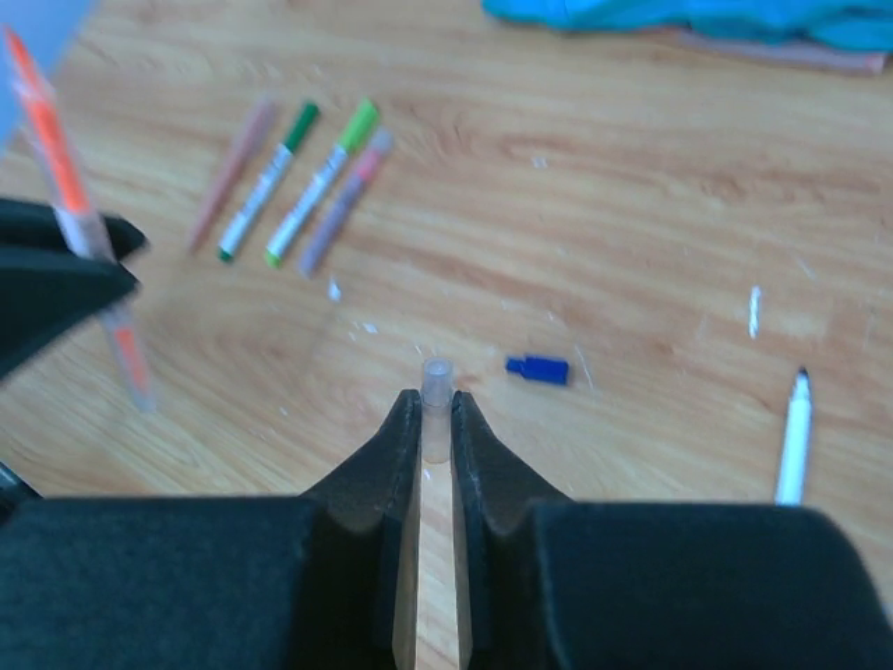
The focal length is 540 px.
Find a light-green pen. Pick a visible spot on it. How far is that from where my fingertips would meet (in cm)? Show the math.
Where the fingertips would meet: at (419, 403), depth ≈ 14.9 cm
Light-green pen: at (364, 119), depth ≈ 39.8 cm
Forward = object depth - fingertip depth = 39.8 - 14.9 = 24.9 cm
Right of the fingertips ≈ -5.1 cm
Down from the fingertips ≈ -17.6 cm
Straight-line distance = √(forward² + right² + down²) = √(24.9² + (-5.1)² + (-17.6)²) = 30.9 cm
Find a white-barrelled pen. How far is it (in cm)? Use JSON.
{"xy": [791, 471], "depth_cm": 24.4}
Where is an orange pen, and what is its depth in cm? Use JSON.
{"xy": [85, 233], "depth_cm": 15.3}
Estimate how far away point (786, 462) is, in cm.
24.7
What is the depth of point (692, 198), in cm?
30.7
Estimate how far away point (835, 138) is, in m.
0.291
